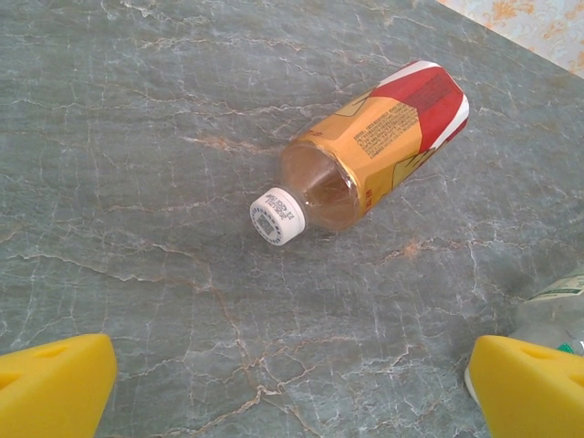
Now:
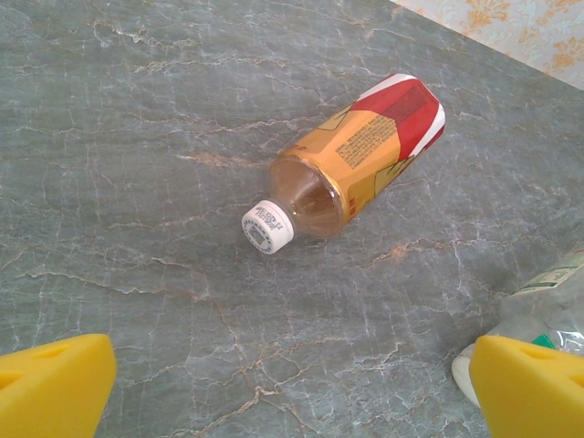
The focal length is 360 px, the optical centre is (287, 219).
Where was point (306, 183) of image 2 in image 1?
[320, 172]
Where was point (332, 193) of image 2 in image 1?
[348, 183]
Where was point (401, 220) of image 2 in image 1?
[415, 216]
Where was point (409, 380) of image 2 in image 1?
[419, 385]
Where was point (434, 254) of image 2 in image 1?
[449, 253]
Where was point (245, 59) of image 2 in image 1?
[258, 40]
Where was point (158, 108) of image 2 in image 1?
[165, 86]
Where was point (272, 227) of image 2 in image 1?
[282, 217]
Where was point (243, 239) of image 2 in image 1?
[250, 229]
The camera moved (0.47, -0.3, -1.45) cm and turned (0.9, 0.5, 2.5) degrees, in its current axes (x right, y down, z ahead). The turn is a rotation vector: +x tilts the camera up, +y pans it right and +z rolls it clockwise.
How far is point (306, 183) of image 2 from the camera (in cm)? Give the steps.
Match in image 1: (320, 172)
Lens distortion: small
Corrected for the turn = (320, 172) rotated by (-0.9, -0.5, -2.5) degrees = (315, 176)
Parallax in x = 315 - 306 = 9 px, too small to triangulate
Depth by eye ≈ 22.2 cm
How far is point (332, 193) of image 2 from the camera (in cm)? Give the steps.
Match in image 1: (348, 183)
Lens distortion: small
Corrected for the turn = (348, 183) rotated by (-0.9, -0.5, -2.5) degrees = (343, 186)
Parallax in x = 343 - 332 = 11 px
Pixels from centre = 343 - 287 = 56 px
Depth = (focal length · move right - pixels from centre · move ahead) / parallax = (360 · 0.47 - 56 · (-1.45)) / 11 = (169.2 - (-81.2)) / 11 = 250.4 / 11 = 22.8 cm
